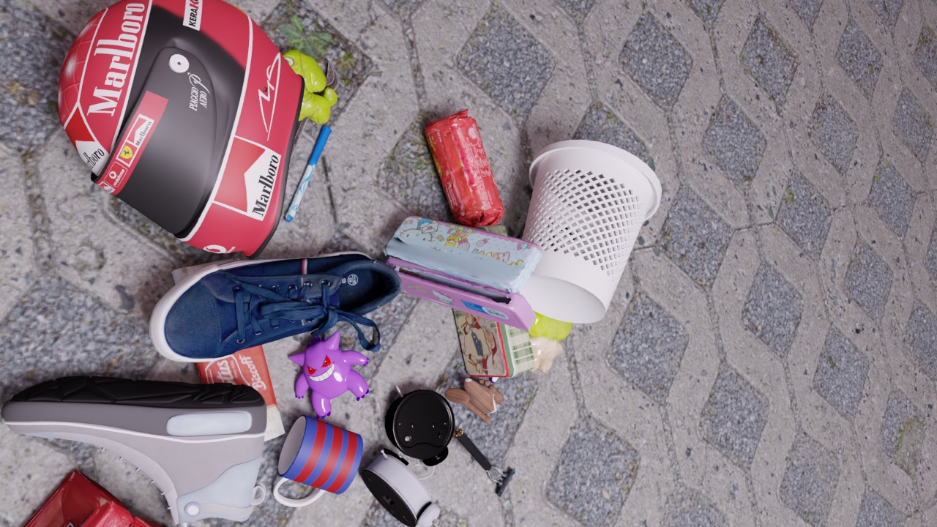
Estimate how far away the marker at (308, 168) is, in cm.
88.1
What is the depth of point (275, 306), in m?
0.70
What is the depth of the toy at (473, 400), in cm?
92.4
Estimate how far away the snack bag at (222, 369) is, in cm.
79.1
